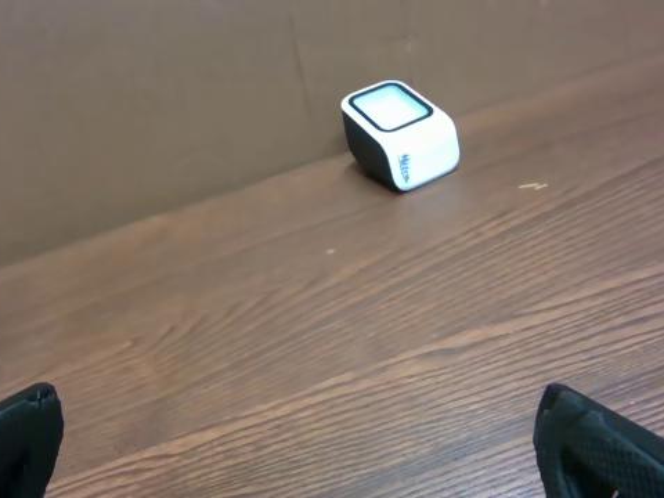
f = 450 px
Prompt: Camera-to-point (252, 75) range?
Response: around 56.6 centimetres

Prompt: Seen from the camera, which is farther off, point (103, 440) or point (141, 54)?
Response: point (141, 54)

Prompt: Tell which is farther away: point (637, 173) or point (378, 390).
Response: point (637, 173)

Prompt: I'm trying to tell which is farther from the camera, point (461, 324) or point (188, 458).
Response: point (461, 324)

Prompt: Please compute the straight-line distance between point (461, 324) and point (252, 75).
Response: around 41.0 centimetres

Prompt: What distance separates point (378, 390) from point (188, 458)?
Response: around 13.0 centimetres

Prompt: From point (103, 440), how far is point (141, 54)?
Response: around 43.6 centimetres

